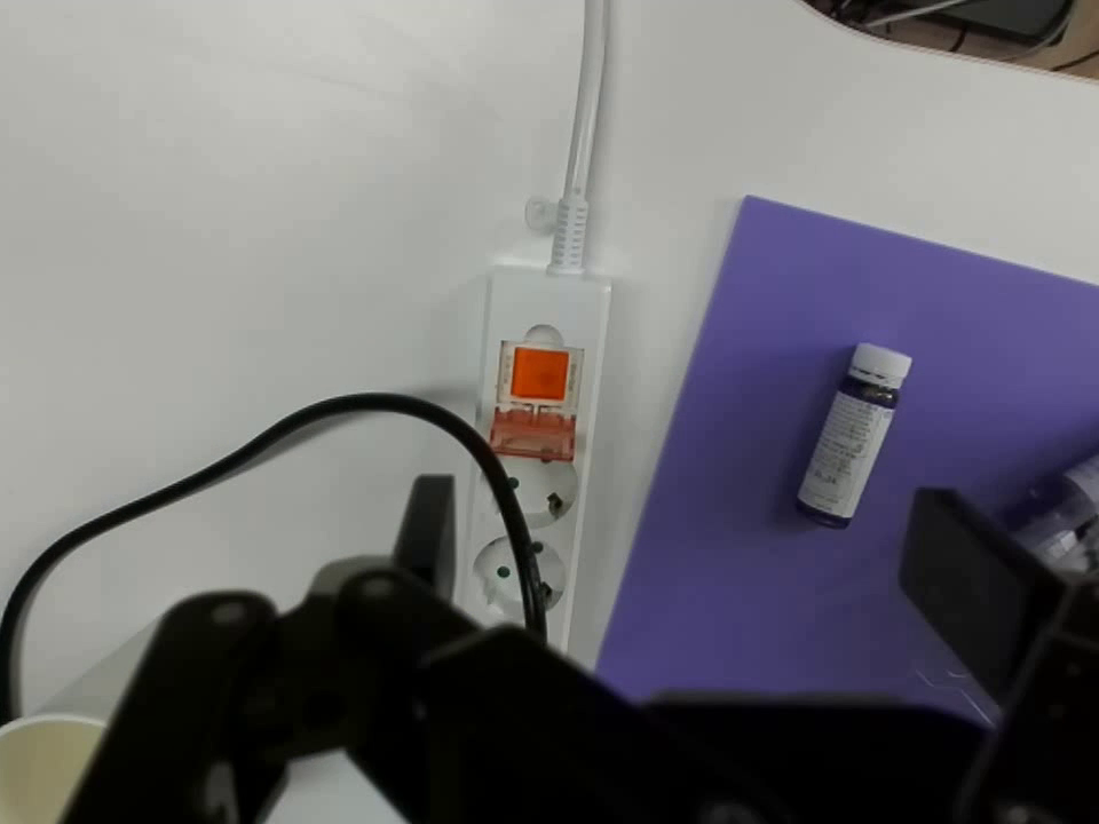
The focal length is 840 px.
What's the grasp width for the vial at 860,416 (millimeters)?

23 millimeters, roughly.

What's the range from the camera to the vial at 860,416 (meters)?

That's 0.346 meters.

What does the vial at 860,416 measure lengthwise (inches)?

It's 3.1 inches long.

